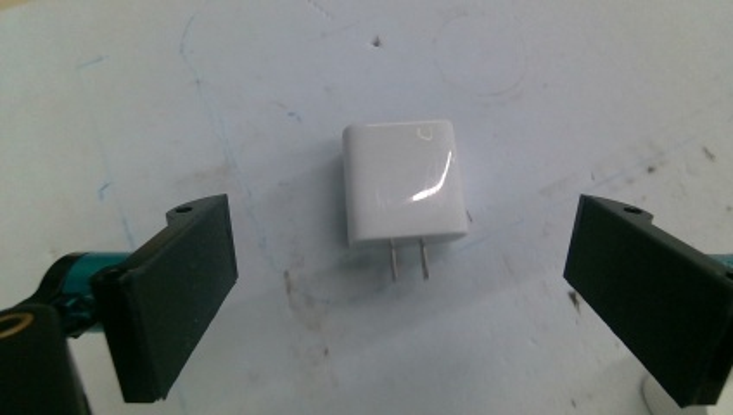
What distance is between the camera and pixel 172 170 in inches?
6.74

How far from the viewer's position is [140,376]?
66 millimetres

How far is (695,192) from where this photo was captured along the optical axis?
0.582 ft

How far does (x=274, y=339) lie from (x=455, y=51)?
0.164 m

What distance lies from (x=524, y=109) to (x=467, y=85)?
0.031 meters

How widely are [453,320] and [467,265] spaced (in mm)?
25

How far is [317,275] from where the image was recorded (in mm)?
162

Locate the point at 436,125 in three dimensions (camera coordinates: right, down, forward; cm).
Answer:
(2.8, -3.3, 15.1)

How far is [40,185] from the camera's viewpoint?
0.549 feet

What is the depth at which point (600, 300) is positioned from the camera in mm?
90

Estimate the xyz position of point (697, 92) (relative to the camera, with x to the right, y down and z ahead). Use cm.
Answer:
(17.0, -5.9, 19.1)

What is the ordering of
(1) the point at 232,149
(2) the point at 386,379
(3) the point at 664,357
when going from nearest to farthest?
(3) the point at 664,357
(2) the point at 386,379
(1) the point at 232,149

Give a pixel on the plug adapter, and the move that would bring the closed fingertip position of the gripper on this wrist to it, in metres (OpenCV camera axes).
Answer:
(403, 184), offset (0.005, -0.016, 0.031)

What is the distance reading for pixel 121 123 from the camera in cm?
17.6

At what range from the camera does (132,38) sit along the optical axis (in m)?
0.187

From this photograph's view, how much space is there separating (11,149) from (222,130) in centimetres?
9.5

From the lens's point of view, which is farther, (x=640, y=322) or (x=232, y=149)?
(x=232, y=149)

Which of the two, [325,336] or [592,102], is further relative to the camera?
[592,102]
